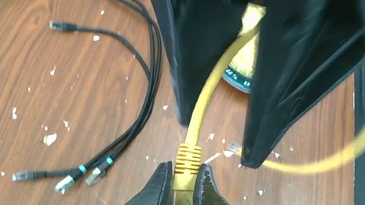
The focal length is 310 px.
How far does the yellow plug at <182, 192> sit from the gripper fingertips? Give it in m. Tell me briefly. The separation between the fingertips and the yellow plug at <182, 192> measures 0.015 metres.
